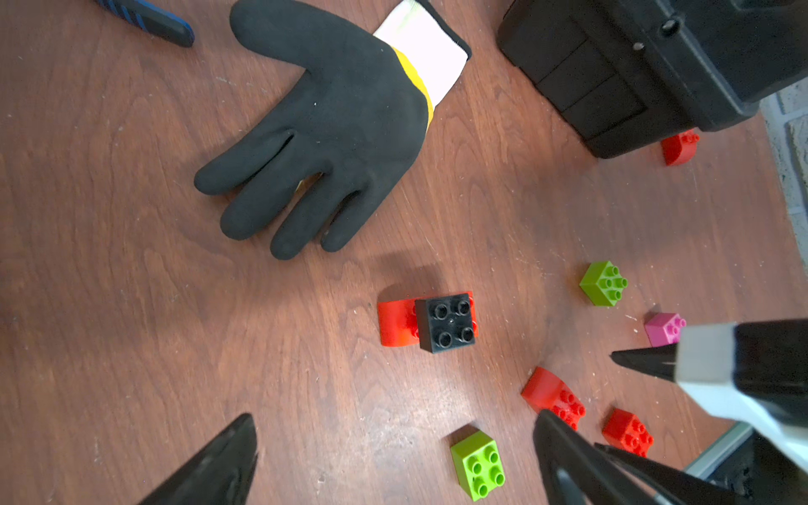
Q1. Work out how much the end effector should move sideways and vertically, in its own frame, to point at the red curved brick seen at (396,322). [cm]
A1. 0.1 centimeters left, then 4.7 centimeters down

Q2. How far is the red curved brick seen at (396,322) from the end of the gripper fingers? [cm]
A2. About 11.7 centimeters

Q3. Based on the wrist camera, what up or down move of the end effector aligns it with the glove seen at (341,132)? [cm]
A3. 7.2 centimeters up

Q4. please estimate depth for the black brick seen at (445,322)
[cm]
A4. About 18.1 centimeters

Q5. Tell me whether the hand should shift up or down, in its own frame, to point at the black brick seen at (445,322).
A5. Down

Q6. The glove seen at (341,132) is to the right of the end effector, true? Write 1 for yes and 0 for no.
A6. 0

